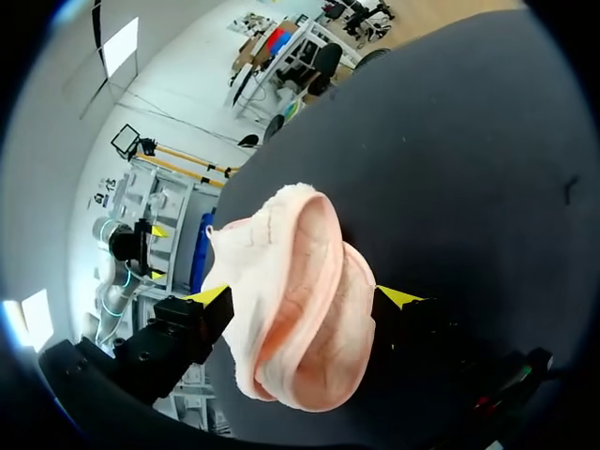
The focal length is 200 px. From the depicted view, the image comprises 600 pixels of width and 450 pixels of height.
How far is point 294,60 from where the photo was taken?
2180mm

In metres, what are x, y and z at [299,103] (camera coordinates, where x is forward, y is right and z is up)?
(1.908, -0.052, 1.308)

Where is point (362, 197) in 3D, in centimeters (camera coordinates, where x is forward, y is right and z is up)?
(14.2, 4.3, 1.8)

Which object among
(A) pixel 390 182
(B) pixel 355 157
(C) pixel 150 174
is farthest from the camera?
(C) pixel 150 174

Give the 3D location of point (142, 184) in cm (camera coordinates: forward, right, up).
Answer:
(136.3, -151.8, 35.3)

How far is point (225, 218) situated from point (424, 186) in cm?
53.8

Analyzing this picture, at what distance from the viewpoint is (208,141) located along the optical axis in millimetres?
2122

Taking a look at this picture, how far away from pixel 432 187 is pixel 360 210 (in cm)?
5.7

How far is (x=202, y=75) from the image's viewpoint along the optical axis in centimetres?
203.1

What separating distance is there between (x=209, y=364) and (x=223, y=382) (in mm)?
185

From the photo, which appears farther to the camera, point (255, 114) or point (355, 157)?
point (255, 114)

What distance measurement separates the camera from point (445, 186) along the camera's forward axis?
0.088 m

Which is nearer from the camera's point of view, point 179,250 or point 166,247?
point 166,247

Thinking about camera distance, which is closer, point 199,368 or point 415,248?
point 415,248

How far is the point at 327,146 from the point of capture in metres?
0.198

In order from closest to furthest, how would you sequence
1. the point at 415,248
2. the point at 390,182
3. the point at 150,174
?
the point at 415,248, the point at 390,182, the point at 150,174

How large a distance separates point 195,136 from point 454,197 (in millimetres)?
2633

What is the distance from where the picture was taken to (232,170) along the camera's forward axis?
2009 millimetres

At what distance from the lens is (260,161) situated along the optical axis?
0.402 m

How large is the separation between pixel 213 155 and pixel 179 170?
0.743 m

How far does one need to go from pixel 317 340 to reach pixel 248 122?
2863mm

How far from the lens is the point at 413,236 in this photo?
100 mm

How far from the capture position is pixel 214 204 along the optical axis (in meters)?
2.094
